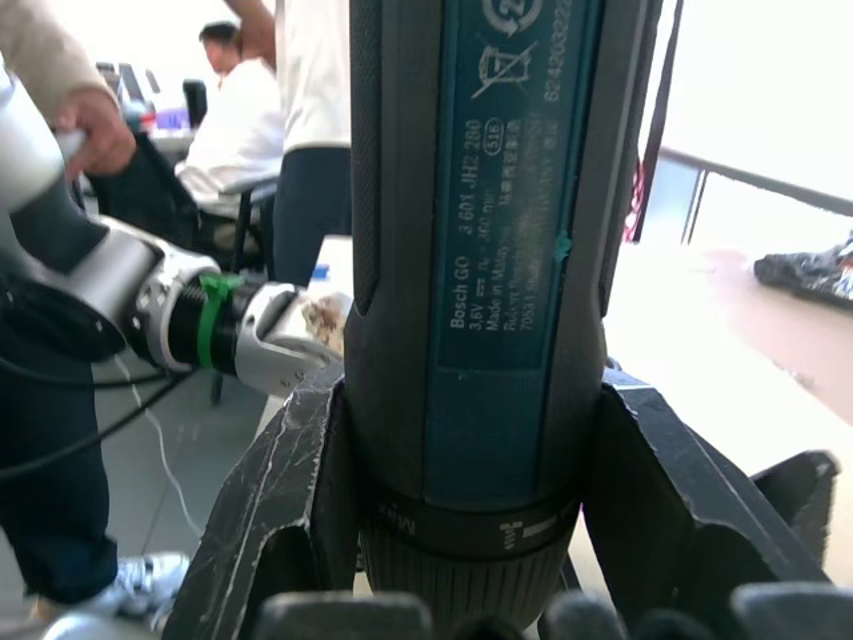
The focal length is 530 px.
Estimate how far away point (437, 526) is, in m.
0.073
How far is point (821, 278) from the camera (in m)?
0.551
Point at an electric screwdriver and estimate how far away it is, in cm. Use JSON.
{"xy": [496, 110], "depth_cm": 5.5}
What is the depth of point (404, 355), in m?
0.065
